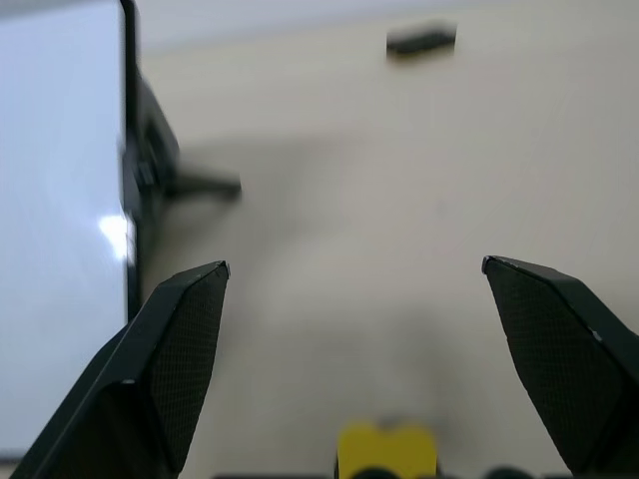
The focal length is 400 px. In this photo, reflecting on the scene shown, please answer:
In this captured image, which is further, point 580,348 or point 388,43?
point 388,43

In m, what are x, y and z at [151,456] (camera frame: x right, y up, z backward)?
(-0.027, -0.036, -0.064)

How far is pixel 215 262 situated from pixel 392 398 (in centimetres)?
7.6

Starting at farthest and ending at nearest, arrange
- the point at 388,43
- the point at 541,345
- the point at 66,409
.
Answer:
the point at 388,43, the point at 541,345, the point at 66,409

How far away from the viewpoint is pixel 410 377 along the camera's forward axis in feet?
0.441

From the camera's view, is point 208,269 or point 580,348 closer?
point 580,348

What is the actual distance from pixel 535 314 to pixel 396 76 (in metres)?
0.297

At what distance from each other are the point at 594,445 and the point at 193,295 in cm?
7.5

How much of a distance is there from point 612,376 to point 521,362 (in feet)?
0.090

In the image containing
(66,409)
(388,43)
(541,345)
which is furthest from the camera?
(388,43)

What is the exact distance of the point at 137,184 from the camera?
146 mm

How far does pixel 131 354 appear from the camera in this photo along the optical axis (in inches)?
2.40

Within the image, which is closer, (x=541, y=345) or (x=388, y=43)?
(x=541, y=345)

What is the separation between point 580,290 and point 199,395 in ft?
0.254

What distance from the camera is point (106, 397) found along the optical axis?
5.7 centimetres

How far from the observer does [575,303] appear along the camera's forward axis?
7.0 cm

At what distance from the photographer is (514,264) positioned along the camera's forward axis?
0.088 metres

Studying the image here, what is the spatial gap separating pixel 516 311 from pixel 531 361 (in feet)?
0.037

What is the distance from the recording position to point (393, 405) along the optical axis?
0.425 ft

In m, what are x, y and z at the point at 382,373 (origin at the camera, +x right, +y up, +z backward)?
(0.024, -0.047, -0.139)

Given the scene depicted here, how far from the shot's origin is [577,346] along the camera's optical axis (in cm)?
6.7

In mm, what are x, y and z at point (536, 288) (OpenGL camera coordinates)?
(45, -10, -79)

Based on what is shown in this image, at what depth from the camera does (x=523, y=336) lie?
85 mm
